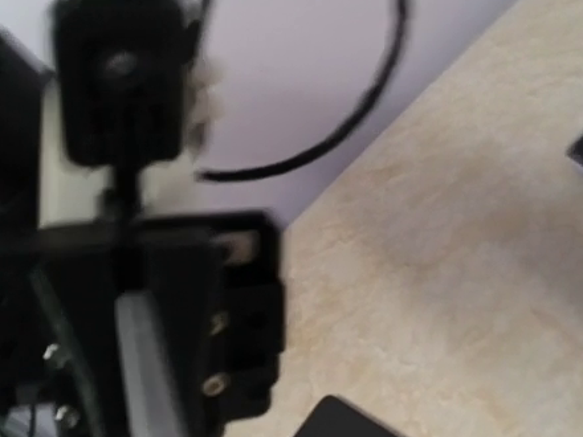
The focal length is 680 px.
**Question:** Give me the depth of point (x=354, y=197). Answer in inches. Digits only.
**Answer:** 29.1

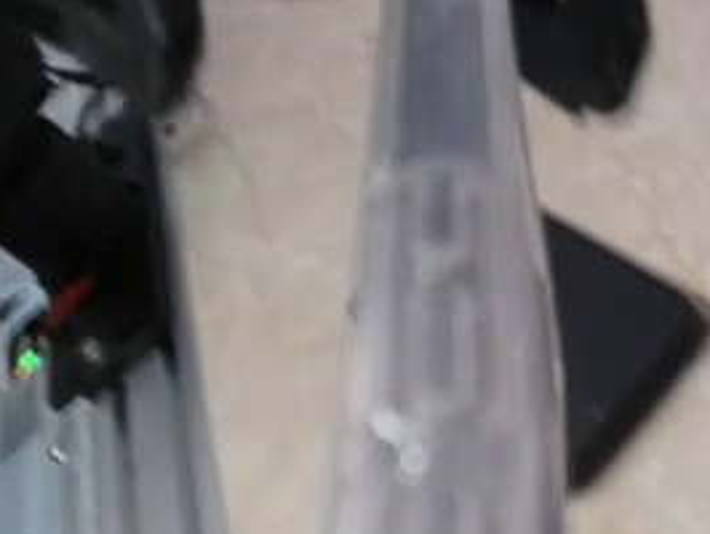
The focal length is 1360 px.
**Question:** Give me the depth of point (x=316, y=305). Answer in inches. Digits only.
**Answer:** 20.7

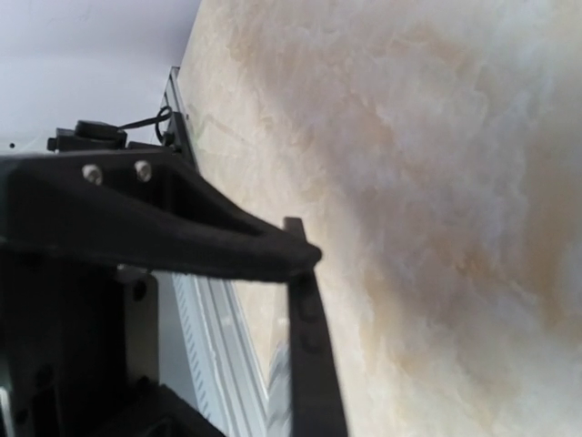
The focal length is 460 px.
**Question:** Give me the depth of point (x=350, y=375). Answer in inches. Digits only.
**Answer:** 8.9

